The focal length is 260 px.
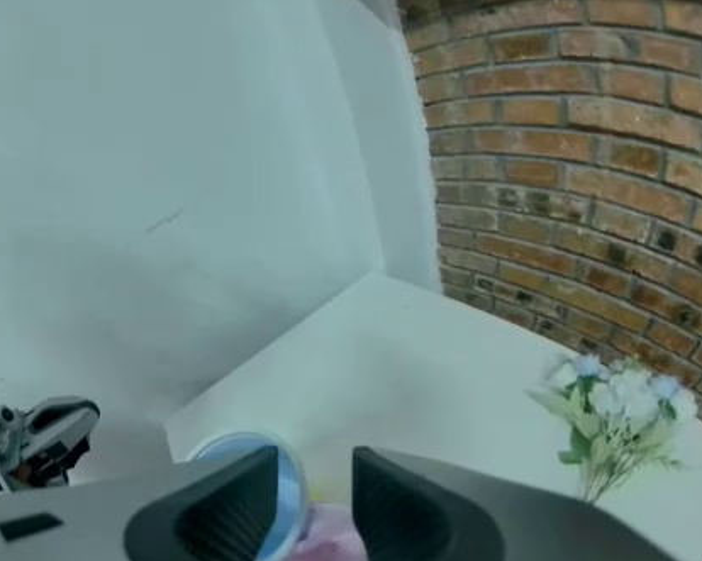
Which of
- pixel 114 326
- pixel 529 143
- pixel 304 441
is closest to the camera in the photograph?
pixel 304 441

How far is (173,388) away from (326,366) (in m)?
0.390

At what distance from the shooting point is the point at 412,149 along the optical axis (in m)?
0.589

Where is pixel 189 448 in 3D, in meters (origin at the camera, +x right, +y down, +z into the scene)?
(-0.280, 0.288, 0.330)

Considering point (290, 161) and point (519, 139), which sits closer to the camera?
point (519, 139)

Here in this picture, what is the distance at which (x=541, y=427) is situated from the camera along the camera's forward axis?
26.7cm

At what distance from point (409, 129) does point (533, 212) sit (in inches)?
12.70

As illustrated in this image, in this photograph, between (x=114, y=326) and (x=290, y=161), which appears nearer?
(x=114, y=326)

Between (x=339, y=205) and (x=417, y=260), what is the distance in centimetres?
25.9

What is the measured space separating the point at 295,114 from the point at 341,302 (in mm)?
447

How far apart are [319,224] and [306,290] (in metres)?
0.177

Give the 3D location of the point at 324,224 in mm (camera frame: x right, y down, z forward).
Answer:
(-66, -147, 667)

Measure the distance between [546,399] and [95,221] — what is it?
0.785 metres

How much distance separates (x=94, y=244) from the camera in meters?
0.335

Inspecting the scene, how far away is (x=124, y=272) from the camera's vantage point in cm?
38.1

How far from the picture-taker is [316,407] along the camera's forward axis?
0.369 metres

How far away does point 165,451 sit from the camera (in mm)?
479

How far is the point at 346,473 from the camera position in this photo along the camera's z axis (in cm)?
27.4

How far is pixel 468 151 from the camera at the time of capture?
1.737 feet

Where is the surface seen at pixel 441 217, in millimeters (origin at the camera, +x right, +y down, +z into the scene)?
(239, -168, 671)

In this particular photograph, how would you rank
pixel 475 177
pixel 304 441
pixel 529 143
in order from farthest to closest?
pixel 475 177, pixel 529 143, pixel 304 441

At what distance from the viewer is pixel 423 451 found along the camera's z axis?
0.282 meters

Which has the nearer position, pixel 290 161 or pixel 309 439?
pixel 309 439
